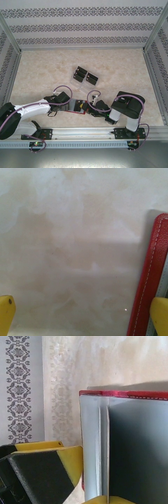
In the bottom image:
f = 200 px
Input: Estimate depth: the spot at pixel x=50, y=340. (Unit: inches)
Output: ~17.7 in
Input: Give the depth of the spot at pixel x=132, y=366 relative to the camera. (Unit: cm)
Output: ~11.7 cm
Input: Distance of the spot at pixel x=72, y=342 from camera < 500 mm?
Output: Yes
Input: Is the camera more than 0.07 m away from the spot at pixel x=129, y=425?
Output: Yes
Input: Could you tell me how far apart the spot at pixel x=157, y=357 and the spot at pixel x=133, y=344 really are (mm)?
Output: ~26 mm
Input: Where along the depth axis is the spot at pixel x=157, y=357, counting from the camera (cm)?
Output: ~9.4 cm
